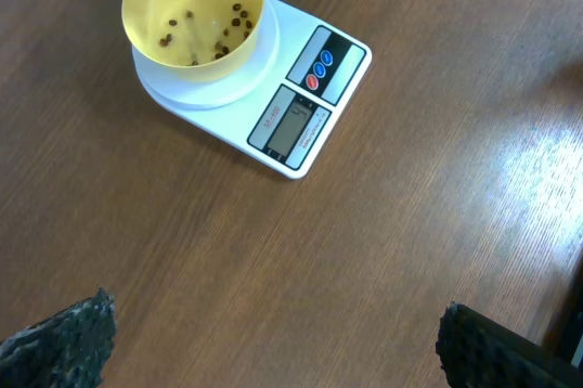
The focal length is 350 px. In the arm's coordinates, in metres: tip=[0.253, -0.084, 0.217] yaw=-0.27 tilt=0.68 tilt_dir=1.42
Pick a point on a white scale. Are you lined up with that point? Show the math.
White scale: at (271, 108)
Where the gripper would land if it went straight down: (304, 288)
Gap right in the picture: about -0.030 m
Gap up in the picture: about 0.163 m
Picture right, in the arm's axes = (cos(yaw), sin(yaw)) = (cos(-0.27), sin(-0.27)) = (0.964, -0.267)
Picture up, in the arm's axes = (-sin(yaw), cos(yaw)) = (0.267, 0.964)
Move = gap right * picture right + gap up * picture up = -0.030 * (0.964, -0.267) + 0.163 * (0.267, 0.964) = (0.015, 0.165) m
Target = tip + move = (0.253, -0.084) + (0.015, 0.165) = (0.268, 0.081) m
Length of the move = sqrt(0.015^2 + 0.165^2) = 0.166 m
Lined up (within 0.02 m)? 0.166 >= 0.02, so no
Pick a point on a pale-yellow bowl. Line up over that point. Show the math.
Pale-yellow bowl: at (196, 33)
Where the gripper would land if it went straight down: (304, 288)
Gap right in the picture: about -0.098 m
Gap up in the picture: about 0.231 m
Picture right, in the arm's axes = (cos(yaw), sin(yaw)) = (cos(-0.27), sin(-0.27)) = (0.964, -0.267)
Picture up, in the arm's axes = (-sin(yaw), cos(yaw)) = (0.267, 0.964)
Move = gap right * picture right + gap up * picture up = -0.098 * (0.964, -0.267) + 0.231 * (0.267, 0.964) = (-0.033, 0.249) m
Target = tip + move = (0.253, -0.084) + (-0.033, 0.249) = (0.220, 0.165) m
Length of the move = sqrt((-0.033)^2 + 0.249^2) = 0.251 m
Lined up before moving (within 0.02 m)? 0.251 >= 0.02, so no
